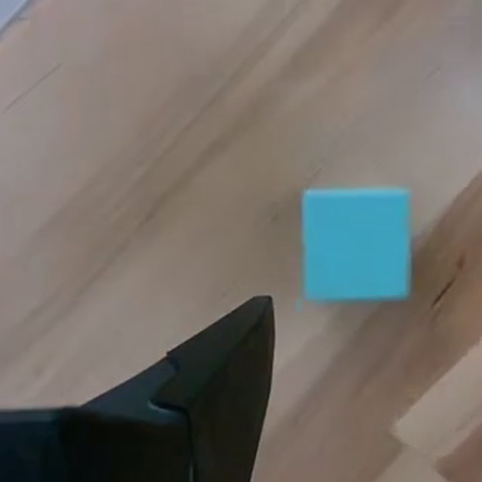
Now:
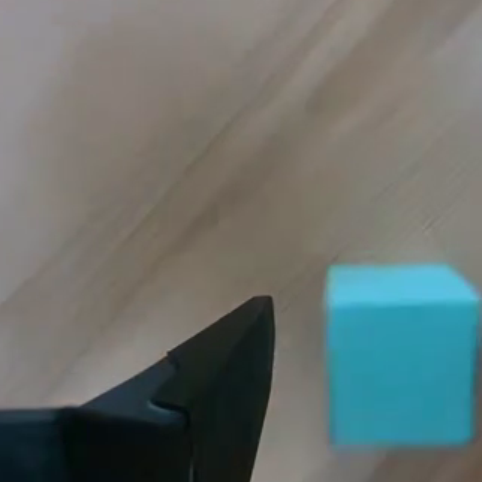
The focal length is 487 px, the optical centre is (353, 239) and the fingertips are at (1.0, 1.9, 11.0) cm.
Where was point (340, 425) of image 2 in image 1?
[309, 287]
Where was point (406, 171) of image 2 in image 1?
[358, 118]
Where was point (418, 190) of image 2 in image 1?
[367, 132]
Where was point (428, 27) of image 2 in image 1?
[374, 13]
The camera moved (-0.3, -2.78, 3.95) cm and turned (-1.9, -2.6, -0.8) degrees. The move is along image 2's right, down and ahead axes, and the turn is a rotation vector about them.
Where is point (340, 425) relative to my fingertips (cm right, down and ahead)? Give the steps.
In image 1: (309, 287)
Lens distortion: small
Corrected for the turn = (309, 287) rotated by (1.9, 2.6, 0.8) degrees = (331, 270)
Disparity in y = 270 - 425 = -155 px
Pixels from centre = 270 - 239 = 31 px
Depth = (focal length * move down - pixels from centre * move ahead) / disparity = (487 * (-2.78) - 31 * 3.95) / (-155) = (-1353.86 - 122.45) / (-155) = -1476.31 / (-155) = 9.5 cm
Right of the camera = (x - centre x) * depth / focal length = (340 - 353) * 9.5 / 487 = -0.3 cm
Down from the camera = (y - centre y) * depth / focal length = (425 - 239) * 9.5 / 487 = 3.6 cm
Offset = (right, down, depth) - fingertips = (-0.3, 3.6, 9.5) - (1.0, 1.9, 11.0) = (-1.3, 1.7, -1.5) cm
If I closed now, would that point be between the fingertips? maybe
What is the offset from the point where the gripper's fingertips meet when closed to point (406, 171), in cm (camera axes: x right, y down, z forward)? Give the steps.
In image 1: (358, 118)
Lens distortion: small
Corrected for the turn = (358, 118) rotated by (1.9, 2.6, 0.8) degrees = (382, 101)
Disparity in y = 101 - 171 = -70 px
Pixels from centre = 101 - 239 = -138 px
Depth = (focal length * move down - pixels from centre * move ahead) / disparity = (487 * (-2.78) - (-138) * 3.95) / (-70) = (-1353.86 - (-545.1)) / (-70) = -808.76 / (-70) = 11.6 cm
Right of the camera = (x - centre x) * depth / focal length = (406 - 353) * 11.6 / 487 = 1.3 cm
Down from the camera = (y - centre y) * depth / focal length = (171 - 239) * 11.6 / 487 = -1.6 cm
Offset = (right, down, depth) - fingertips = (1.3, -1.6, 11.6) - (1.0, 1.9, 11.0) = (0.3, -3.5, 0.6) cm
If I closed now, would that point be between the fingertips? no
